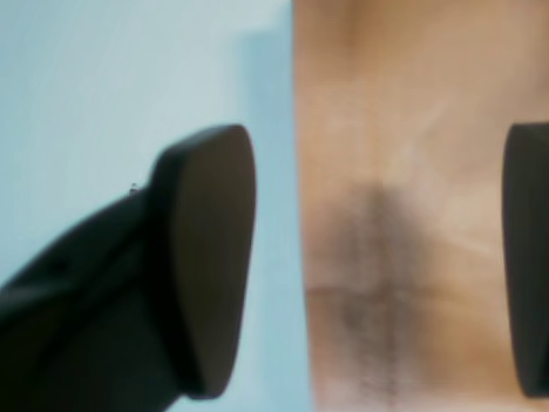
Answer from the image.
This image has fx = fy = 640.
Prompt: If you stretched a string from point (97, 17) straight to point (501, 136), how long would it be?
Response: 13.0cm

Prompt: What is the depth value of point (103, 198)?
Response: 20.5cm

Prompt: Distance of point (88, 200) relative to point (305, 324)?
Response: 8.1cm

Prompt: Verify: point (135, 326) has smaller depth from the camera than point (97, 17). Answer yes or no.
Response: Yes

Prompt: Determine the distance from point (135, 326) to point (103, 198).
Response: 12.3cm

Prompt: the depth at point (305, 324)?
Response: 16.9cm

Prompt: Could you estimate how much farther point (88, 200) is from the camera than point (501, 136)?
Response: 5.3cm

